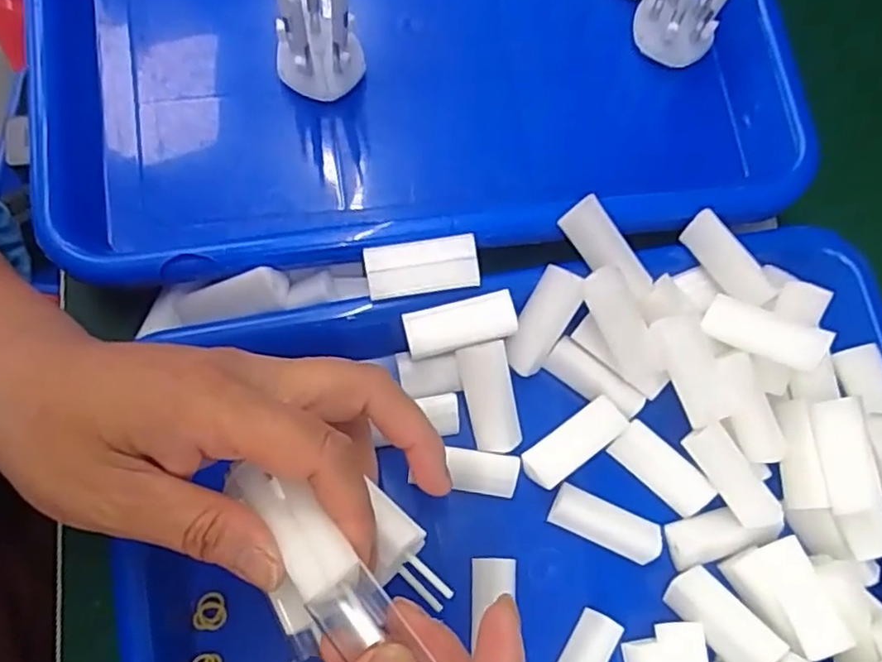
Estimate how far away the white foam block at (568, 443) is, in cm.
27.9
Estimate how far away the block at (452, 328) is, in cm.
27.0
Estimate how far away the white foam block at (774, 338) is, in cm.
25.3
